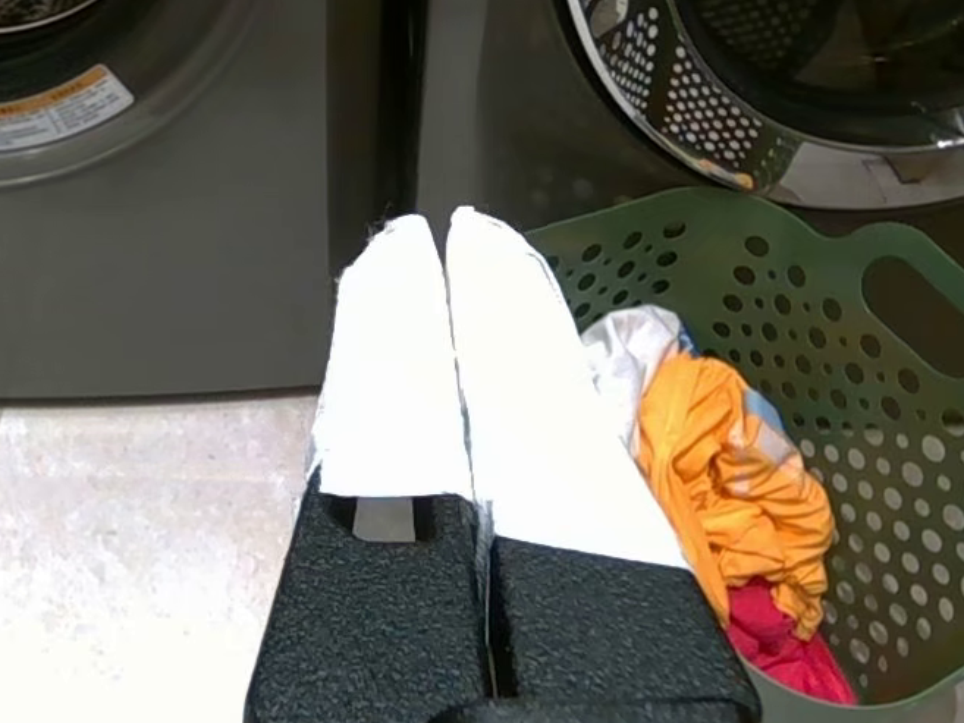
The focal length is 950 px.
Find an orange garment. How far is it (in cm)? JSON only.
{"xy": [741, 496], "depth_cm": 73.3}
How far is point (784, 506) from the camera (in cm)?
72.8
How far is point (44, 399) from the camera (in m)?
0.935
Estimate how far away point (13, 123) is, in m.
0.741
